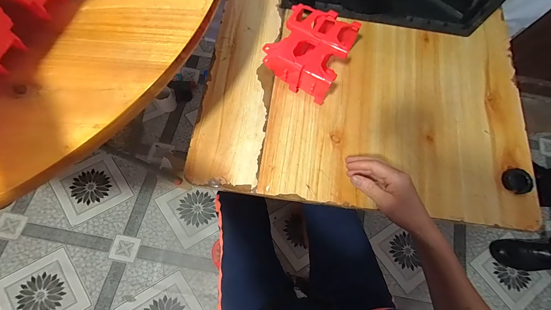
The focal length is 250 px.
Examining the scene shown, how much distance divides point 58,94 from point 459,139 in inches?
25.25

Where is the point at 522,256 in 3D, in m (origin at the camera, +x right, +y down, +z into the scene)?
(0.947, 0.390, 0.978)

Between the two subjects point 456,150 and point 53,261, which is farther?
point 53,261

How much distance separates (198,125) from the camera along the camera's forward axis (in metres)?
0.48

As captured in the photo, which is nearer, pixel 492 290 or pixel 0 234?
pixel 0 234

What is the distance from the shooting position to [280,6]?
0.57m

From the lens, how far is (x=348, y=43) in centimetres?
52.1

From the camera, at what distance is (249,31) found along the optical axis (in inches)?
21.66

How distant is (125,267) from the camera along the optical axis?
34.08 inches

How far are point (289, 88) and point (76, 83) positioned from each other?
33.9 centimetres

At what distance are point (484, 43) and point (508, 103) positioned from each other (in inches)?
5.92

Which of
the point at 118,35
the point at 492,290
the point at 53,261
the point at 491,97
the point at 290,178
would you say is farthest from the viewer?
the point at 492,290

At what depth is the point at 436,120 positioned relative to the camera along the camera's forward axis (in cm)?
50.5

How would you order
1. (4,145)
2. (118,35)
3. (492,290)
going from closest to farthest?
(4,145) < (118,35) < (492,290)

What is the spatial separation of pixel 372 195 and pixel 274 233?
2.060 ft

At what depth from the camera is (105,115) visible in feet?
0.91

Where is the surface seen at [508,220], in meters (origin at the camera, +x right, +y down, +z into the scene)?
(0.424, 0.118, 0.463)

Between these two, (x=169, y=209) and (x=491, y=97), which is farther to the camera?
(x=169, y=209)

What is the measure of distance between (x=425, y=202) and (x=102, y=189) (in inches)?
40.57

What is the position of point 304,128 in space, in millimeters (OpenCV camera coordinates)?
(57, -51, 487)

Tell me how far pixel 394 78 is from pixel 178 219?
829 millimetres

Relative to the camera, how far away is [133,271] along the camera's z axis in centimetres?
86.5

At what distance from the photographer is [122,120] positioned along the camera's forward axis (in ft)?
0.94
